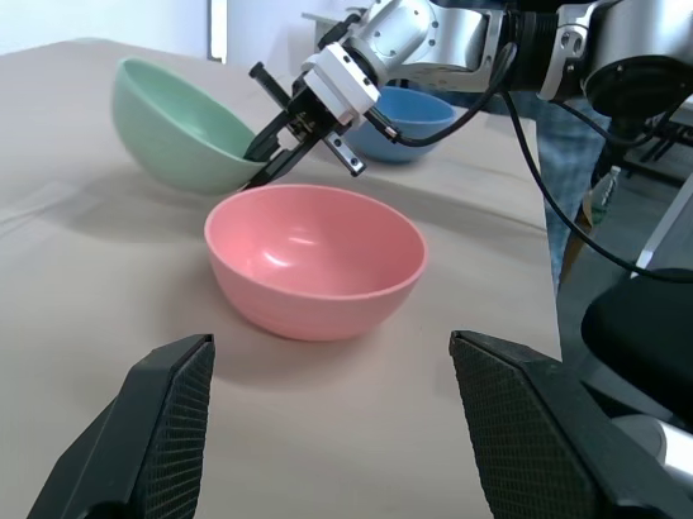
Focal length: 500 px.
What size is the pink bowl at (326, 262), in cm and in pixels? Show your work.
Real size ≈ 12.0 cm
Edges: (212, 262), (425, 262)
Size in pixels = 425 - 212 = 213 px
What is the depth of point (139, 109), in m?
0.330
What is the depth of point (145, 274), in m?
0.333
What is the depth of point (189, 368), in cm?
8.4
